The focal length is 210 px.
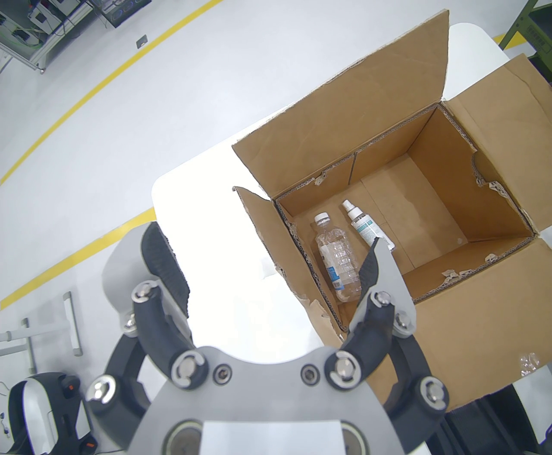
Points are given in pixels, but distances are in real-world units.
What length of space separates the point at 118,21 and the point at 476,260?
315.2 centimetres

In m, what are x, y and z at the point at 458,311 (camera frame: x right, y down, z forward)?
(0.241, 0.105, 0.247)

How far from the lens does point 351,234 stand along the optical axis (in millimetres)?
453

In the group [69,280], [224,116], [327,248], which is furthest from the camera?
[69,280]

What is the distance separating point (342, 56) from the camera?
1164 millimetres

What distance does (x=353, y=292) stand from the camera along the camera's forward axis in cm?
39.2

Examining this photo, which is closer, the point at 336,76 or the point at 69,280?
the point at 336,76

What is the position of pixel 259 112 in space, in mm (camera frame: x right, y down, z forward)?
(-61, -726, 1259)

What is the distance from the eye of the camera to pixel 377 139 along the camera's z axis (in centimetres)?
32.5

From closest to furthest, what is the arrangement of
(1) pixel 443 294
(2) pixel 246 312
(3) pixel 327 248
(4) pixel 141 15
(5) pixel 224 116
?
(1) pixel 443 294, (3) pixel 327 248, (2) pixel 246 312, (5) pixel 224 116, (4) pixel 141 15

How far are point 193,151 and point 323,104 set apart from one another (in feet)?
4.224

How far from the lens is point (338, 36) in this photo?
3.899ft

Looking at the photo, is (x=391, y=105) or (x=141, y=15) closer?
(x=391, y=105)

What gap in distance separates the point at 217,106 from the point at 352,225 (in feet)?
4.337

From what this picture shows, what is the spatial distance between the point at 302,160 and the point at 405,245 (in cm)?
29.4

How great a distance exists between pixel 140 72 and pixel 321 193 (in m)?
2.078

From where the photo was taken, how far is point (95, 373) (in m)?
1.326

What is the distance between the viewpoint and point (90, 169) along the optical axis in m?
1.605

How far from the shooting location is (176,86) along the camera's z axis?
1478 millimetres

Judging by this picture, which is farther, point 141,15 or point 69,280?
point 141,15

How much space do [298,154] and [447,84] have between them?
0.454m

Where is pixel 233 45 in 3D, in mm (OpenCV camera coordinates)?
(-254, -1310, 1391)

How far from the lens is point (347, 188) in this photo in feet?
1.544
